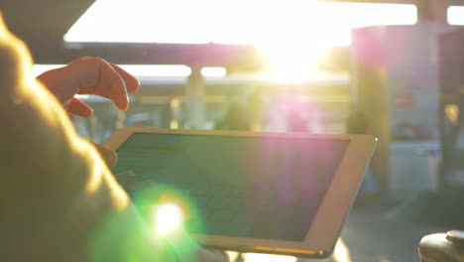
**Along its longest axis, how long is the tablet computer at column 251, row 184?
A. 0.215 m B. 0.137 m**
A. 0.215 m

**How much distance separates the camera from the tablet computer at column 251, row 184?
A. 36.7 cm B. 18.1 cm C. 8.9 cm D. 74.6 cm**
D. 74.6 cm

